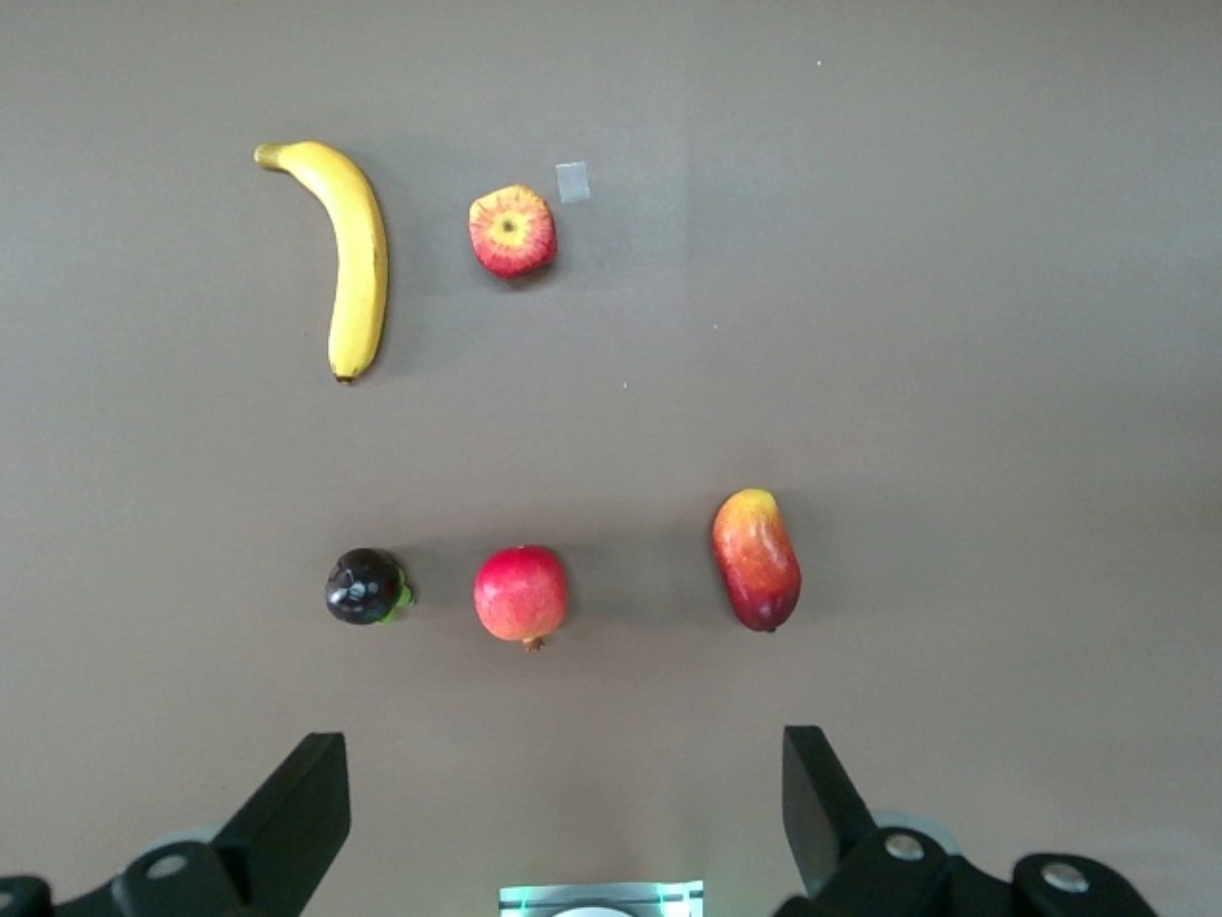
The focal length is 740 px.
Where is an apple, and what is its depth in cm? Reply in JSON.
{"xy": [512, 234], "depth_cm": 54.6}
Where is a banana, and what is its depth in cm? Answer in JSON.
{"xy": [359, 249], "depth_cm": 56.5}
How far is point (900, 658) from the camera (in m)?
0.67
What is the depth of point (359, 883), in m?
0.70
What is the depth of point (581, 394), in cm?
62.3
